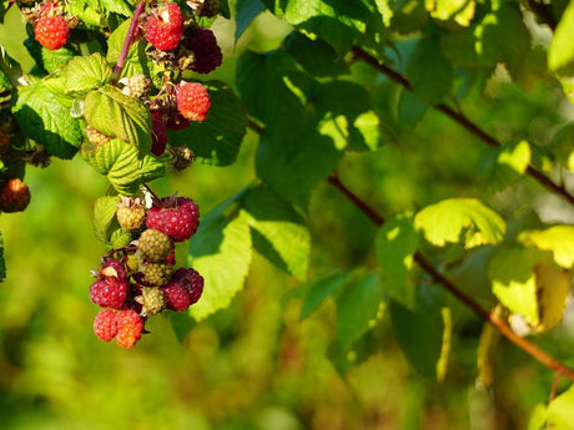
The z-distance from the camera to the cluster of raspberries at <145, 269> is 0.522 meters.
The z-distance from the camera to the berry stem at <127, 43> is 0.529 meters.
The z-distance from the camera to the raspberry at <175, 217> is 0.518 meters.
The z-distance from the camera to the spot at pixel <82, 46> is 0.644 meters.
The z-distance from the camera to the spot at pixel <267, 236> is 0.792 meters.
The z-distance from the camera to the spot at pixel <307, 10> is 0.647 meters.
